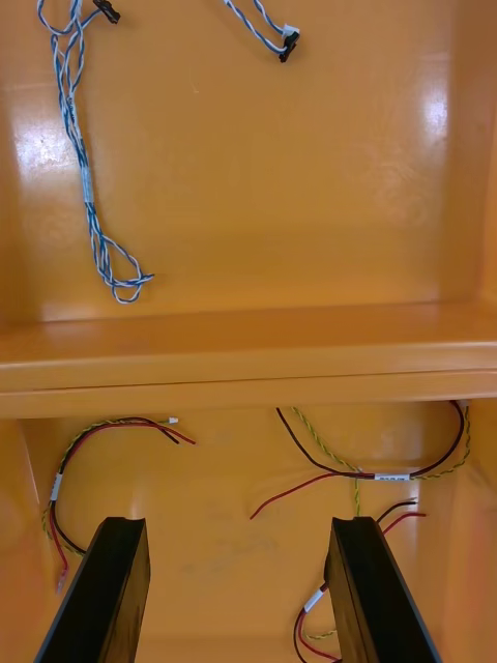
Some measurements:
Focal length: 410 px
nearer to lens (point (179, 659) / point (291, 206)) = Point (291, 206).
nearer to lens (point (263, 330) / point (234, 660)) = Point (263, 330).
nearer to lens (point (320, 423) / point (318, 391)) = Point (318, 391).
depth at point (441, 335) = 0.201 metres.
